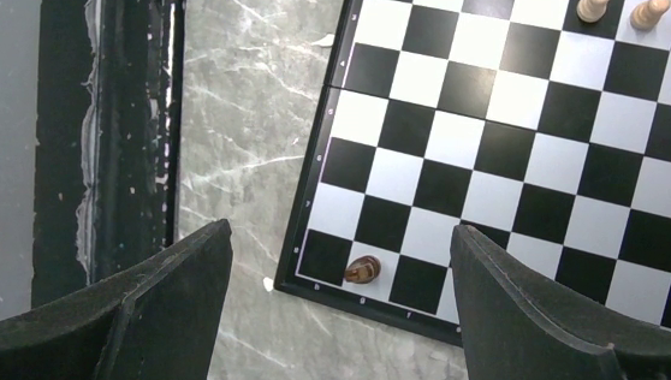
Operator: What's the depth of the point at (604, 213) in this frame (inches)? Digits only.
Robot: 12.0
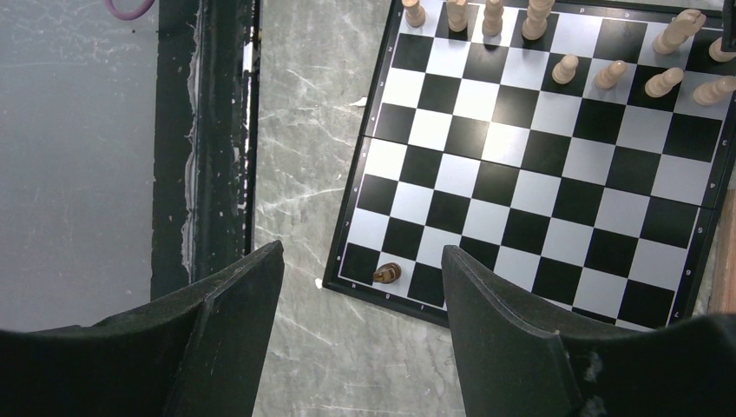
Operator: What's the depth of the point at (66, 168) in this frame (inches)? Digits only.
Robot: 17.5
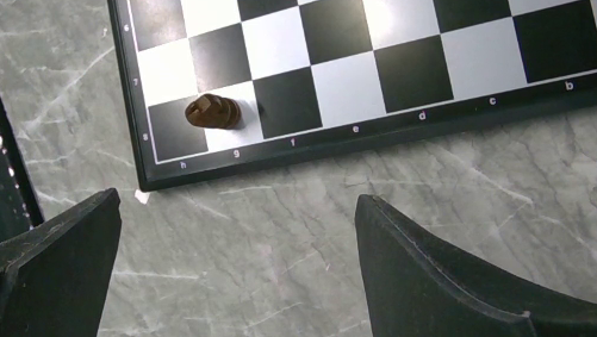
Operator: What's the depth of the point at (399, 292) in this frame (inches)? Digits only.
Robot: 4.1
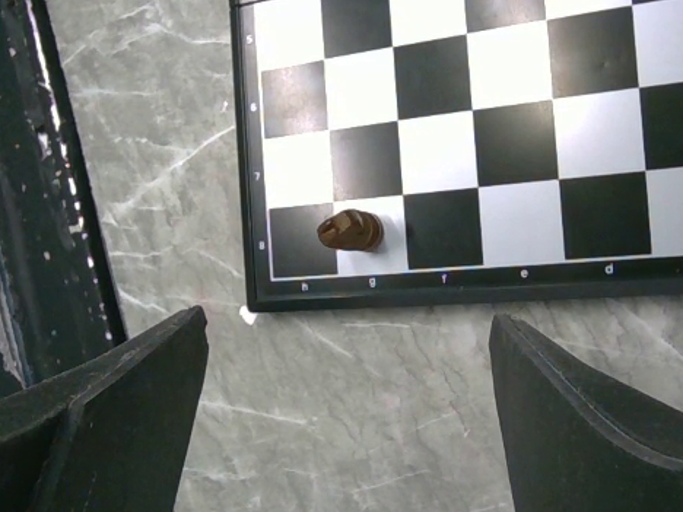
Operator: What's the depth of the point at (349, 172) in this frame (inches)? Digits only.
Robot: 10.8
